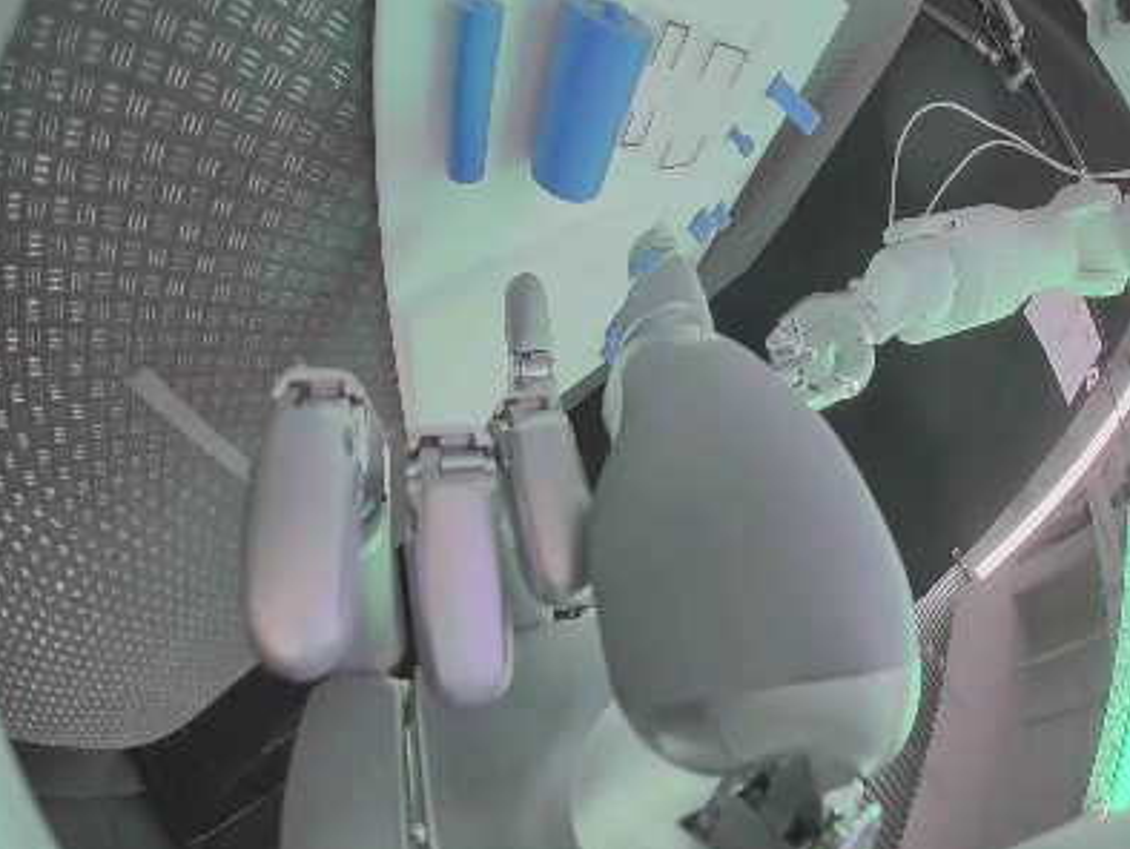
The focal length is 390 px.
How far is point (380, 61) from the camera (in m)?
0.08
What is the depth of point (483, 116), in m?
0.11
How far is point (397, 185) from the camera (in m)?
0.12
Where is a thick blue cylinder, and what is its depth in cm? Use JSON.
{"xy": [600, 50], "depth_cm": 10.6}
